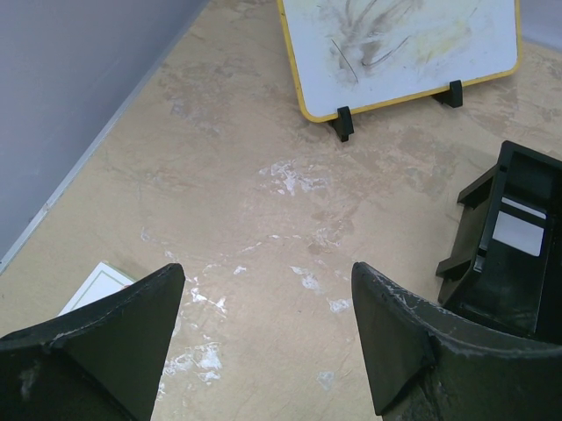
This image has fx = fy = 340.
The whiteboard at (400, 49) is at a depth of 39.2 centimeters.
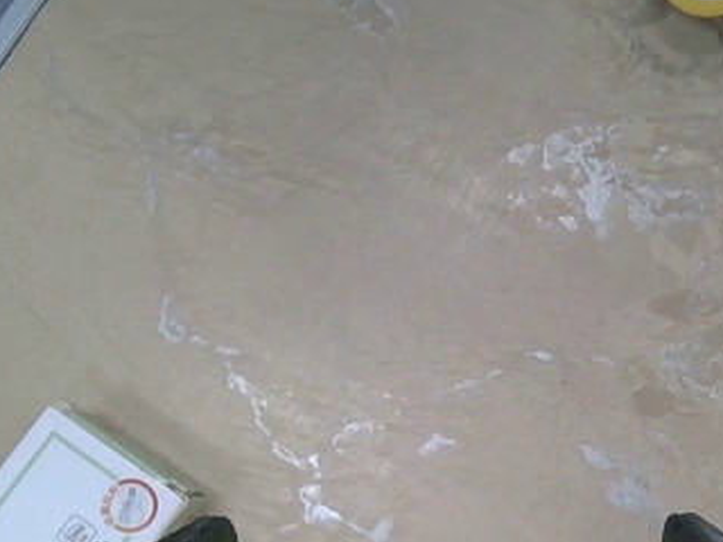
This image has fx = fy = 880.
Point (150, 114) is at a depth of 36.2 centimeters.
